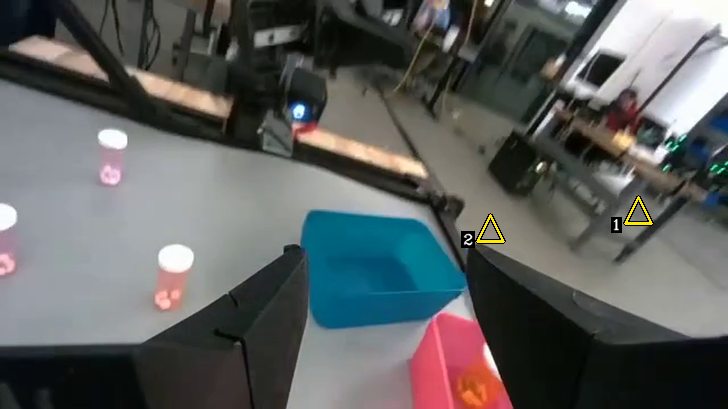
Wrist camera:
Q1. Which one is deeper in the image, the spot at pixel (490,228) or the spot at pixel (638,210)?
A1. the spot at pixel (638,210)

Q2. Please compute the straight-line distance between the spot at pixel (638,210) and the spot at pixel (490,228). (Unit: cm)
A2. about 186.5 cm

